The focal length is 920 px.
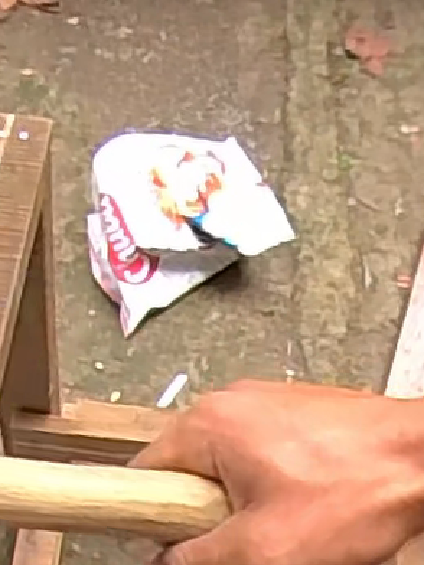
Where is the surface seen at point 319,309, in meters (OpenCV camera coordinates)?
(0.129, 0.033, 1.138)

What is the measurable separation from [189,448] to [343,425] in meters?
0.056

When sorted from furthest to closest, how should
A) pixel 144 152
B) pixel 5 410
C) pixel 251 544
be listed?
pixel 144 152 > pixel 5 410 > pixel 251 544

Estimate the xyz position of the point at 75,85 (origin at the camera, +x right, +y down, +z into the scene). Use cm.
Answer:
(-19.3, -27.8, 130.0)

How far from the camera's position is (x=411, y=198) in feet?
4.138

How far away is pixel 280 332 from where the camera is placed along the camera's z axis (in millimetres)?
1109

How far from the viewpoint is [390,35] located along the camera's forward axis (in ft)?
4.713

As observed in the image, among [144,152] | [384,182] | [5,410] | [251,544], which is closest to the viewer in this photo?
[251,544]

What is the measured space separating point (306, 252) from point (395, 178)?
0.189 m

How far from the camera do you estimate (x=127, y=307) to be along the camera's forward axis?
3.587 ft

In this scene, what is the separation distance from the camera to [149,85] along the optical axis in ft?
4.342

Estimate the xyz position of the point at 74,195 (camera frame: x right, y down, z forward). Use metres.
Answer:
(-0.180, -0.114, 1.195)

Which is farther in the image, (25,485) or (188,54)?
(188,54)

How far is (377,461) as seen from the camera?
0.310 metres

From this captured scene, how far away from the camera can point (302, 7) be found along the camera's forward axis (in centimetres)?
140.0

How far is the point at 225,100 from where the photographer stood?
52.32 inches

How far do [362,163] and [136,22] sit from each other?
1.312 ft

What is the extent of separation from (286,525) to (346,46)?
3.897 feet

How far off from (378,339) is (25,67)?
0.618 meters

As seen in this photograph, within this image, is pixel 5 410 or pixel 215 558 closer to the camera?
pixel 215 558

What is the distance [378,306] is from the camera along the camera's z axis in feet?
3.803

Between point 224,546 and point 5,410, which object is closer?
point 224,546

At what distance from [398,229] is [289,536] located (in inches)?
37.81
